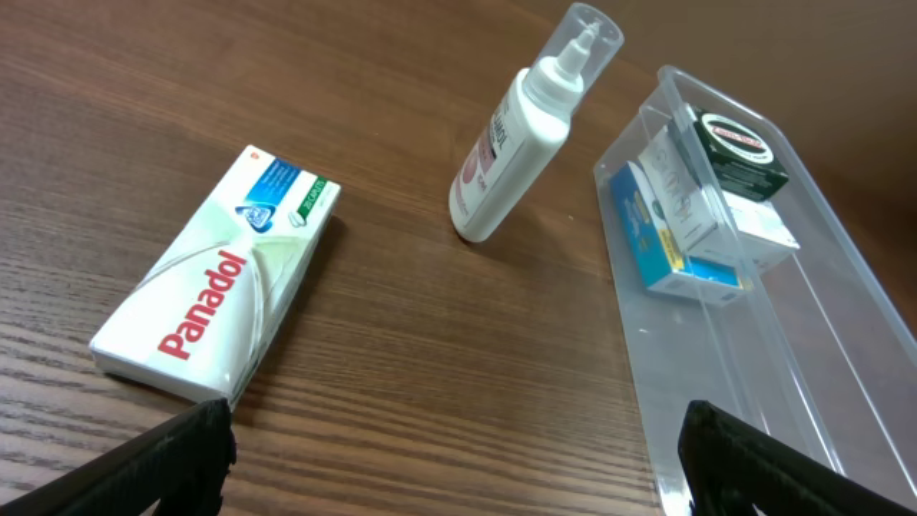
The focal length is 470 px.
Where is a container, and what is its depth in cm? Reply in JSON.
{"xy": [734, 357], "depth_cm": 22.7}
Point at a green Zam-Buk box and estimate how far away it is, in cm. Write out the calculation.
Location: (750, 171)
Opposite edges: (722, 116), (763, 200)
Size in pixels = √((763 − 722)² + (200 − 116)²) = 93 px
Real size ≈ 6.8 cm
Distance from the camera = focal length × real size ÷ size in pixels = 470 × 6.8 ÷ 93 = 34.4 cm
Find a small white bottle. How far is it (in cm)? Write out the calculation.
Location: (526, 131)
Opposite edges: (500, 105), (562, 143)
Size in pixels = √((562 − 500)² + (143 − 105)²) = 73 px
Real size ≈ 3.9 cm
Distance from the camera = focal length × real size ÷ size in pixels = 470 × 3.9 ÷ 73 = 25.1 cm
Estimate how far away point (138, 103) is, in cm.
25.1
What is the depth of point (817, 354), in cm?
30.3
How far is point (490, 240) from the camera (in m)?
0.31
